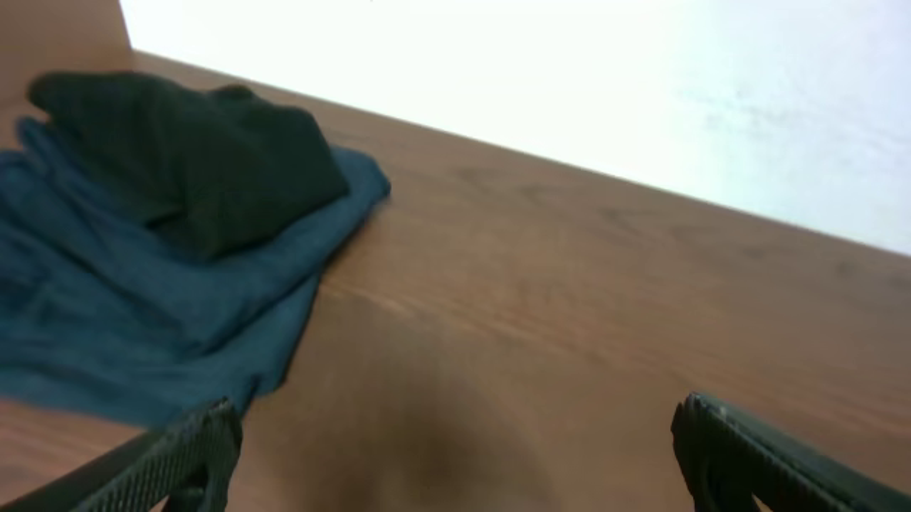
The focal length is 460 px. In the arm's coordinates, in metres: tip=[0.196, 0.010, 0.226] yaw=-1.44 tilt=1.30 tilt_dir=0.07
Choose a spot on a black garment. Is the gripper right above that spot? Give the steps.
Black garment: at (199, 142)
Spot straight below the gripper: below the image
Error right in the image: about -0.173 m
Error up in the image: about 0.264 m
Image right, in the arm's axes = (cos(yaw), sin(yaw)) = (cos(-1.44), sin(-1.44)) = (0.130, -0.991)
Image up, in the arm's axes = (-sin(yaw), cos(yaw)) = (0.991, 0.130)
Move = error right * image right + error up * image up = -0.173 * (0.130, -0.991) + 0.264 * (0.991, 0.130) = (0.239, 0.206) m
Goal = tip + move = (0.196, 0.010) + (0.239, 0.206) = (0.435, 0.216) m
Distance to move = sqrt(0.239^2 + 0.206^2) = 0.316 m
Lined up (within 0.02 m)? 0.316 >= 0.02, so no
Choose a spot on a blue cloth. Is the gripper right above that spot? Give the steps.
Blue cloth: at (116, 307)
Spot straight below the gripper: below the image
Error right in the image: about -0.199 m
Error up in the image: about 0.162 m
Image right, in the arm's axes = (cos(yaw), sin(yaw)) = (cos(-1.44), sin(-1.44)) = (0.130, -0.991)
Image up, in the arm's axes = (-sin(yaw), cos(yaw)) = (0.991, 0.130)
Move = error right * image right + error up * image up = -0.199 * (0.130, -0.991) + 0.162 * (0.991, 0.130) = (0.135, 0.218) m
Goal = tip + move = (0.196, 0.010) + (0.135, 0.218) = (0.331, 0.228) m
Distance to move = sqrt(0.135^2 + 0.218^2) = 0.256 m
Lined up (within 0.02 m)? 0.256 >= 0.02, so no
